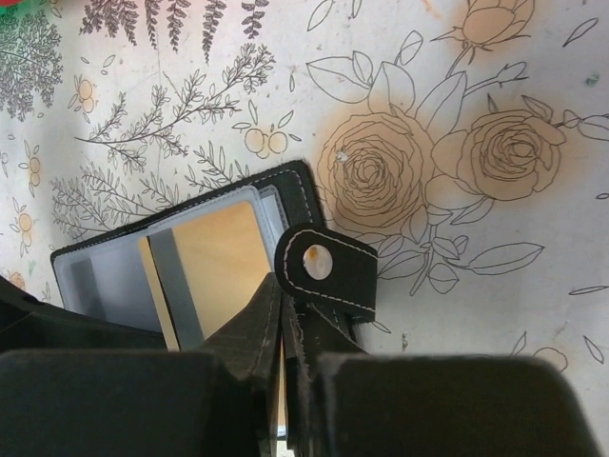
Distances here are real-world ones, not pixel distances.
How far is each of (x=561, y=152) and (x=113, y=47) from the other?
0.618 feet

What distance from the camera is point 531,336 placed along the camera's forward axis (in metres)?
0.125

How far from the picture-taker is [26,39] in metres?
0.219

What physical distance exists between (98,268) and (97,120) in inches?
2.90

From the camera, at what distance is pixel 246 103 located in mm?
160

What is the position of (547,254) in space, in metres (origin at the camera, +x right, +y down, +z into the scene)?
(0.070, 0.008, 0.121)

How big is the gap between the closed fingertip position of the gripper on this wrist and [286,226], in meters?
0.021

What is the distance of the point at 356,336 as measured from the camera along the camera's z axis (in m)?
0.150

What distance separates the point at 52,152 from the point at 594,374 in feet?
0.839

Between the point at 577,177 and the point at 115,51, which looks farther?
the point at 115,51

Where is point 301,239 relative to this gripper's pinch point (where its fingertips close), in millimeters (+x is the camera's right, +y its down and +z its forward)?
(7, -17, -35)

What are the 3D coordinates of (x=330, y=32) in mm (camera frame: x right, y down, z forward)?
(9, -67, 142)

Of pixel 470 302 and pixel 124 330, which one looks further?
pixel 124 330

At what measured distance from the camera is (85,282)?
7.80 inches

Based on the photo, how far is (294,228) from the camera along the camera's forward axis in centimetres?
11.6

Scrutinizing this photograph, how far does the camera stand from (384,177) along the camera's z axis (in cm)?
13.9

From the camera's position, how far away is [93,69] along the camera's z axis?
197 millimetres

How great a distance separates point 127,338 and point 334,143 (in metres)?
0.117

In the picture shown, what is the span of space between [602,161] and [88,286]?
20.9cm

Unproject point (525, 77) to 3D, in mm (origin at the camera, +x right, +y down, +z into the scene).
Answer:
(62, -42, 119)

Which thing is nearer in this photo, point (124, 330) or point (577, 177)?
point (577, 177)

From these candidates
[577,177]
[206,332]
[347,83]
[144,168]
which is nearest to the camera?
[577,177]

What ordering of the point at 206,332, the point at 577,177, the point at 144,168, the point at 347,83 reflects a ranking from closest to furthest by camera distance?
the point at 577,177 < the point at 347,83 < the point at 206,332 < the point at 144,168

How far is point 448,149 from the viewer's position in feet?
0.425

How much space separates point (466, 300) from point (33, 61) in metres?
0.246

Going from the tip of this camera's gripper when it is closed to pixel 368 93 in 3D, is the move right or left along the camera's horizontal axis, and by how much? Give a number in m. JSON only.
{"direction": "right", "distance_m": 0.029}

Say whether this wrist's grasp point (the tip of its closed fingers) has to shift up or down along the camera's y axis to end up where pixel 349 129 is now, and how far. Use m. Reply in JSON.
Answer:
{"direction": "up", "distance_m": 0.054}
